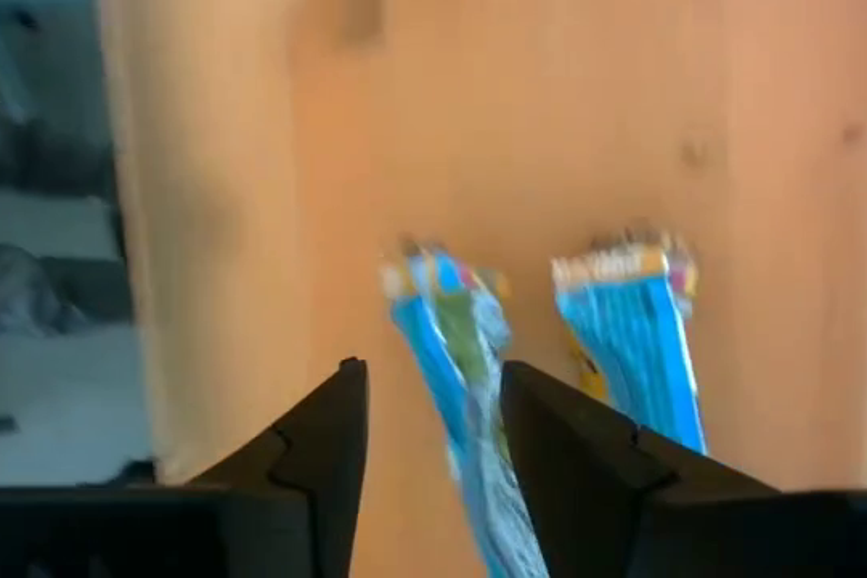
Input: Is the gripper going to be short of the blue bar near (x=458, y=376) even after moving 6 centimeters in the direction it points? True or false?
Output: false
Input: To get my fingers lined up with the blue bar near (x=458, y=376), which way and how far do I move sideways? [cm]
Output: right 0.8 centimeters
